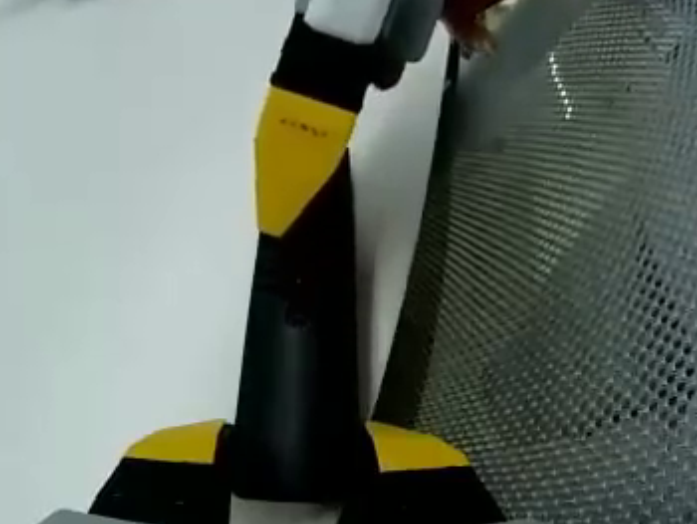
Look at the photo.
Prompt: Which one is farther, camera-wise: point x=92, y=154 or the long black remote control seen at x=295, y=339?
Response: point x=92, y=154

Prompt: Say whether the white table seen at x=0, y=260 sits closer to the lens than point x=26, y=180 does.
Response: yep

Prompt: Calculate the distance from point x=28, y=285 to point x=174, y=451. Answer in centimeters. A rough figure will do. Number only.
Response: 12

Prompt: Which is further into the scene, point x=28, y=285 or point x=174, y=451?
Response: point x=28, y=285

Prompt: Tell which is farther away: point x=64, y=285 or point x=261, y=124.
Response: point x=64, y=285

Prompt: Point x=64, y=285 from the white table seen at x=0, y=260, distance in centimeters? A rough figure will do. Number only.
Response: 5

